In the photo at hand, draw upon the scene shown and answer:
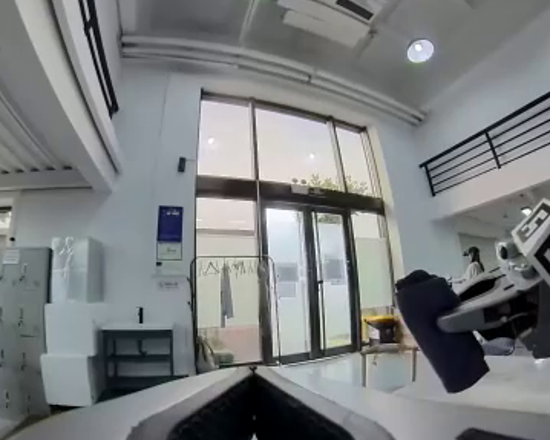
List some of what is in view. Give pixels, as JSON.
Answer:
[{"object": "cloth", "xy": [438, 331]}]

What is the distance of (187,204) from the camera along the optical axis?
103.52 inches

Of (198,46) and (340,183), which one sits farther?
(340,183)

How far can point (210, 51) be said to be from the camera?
3.07 m

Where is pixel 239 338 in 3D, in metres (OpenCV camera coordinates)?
(-0.415, 1.439, 2.562)

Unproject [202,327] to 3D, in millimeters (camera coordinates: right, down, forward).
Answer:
(-834, 1250, 2426)

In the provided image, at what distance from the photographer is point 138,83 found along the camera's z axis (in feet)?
9.40

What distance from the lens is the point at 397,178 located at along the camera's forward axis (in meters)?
4.21

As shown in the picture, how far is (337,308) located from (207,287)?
6.446 feet

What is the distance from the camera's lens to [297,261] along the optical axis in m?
3.24

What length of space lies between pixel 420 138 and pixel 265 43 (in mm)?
3692

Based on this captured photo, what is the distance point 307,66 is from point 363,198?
2.40 m

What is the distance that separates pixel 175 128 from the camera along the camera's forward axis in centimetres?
288.3

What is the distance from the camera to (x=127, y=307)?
202.6cm

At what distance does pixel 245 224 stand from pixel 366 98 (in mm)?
3409

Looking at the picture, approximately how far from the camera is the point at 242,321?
8.666ft

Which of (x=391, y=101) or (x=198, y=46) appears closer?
(x=198, y=46)

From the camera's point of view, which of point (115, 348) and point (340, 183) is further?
point (340, 183)
